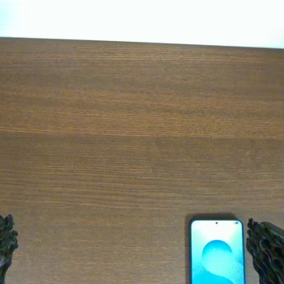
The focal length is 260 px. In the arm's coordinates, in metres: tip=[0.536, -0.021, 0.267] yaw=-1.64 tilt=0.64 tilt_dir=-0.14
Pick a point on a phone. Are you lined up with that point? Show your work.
Phone: at (216, 252)
Spot straight below the gripper: (125, 200)
Gap right in the picture ≈ 0.126 m
Gap up in the picture ≈ -0.067 m
Picture right, in the arm's axes = (cos(yaw), sin(yaw)) = (cos(-1.64), sin(-1.64)) = (-0.069, -0.998)
Picture up, in the arm's axes = (-sin(yaw), cos(yaw)) = (0.998, -0.069)
Move = gap right * picture right + gap up * picture up = 0.126 * (-0.069, -0.998) + (-0.067) * (0.998, -0.069) = (-0.076, -0.121) m
Target = tip + move = (0.536, -0.021) + (-0.076, -0.121) = (0.460, -0.142) m
Length of the move = sqrt((-0.076)^2 + (-0.121)^2) = 0.143 m
Lined up (within 0.02 m)? 0.143 >= 0.02, so no
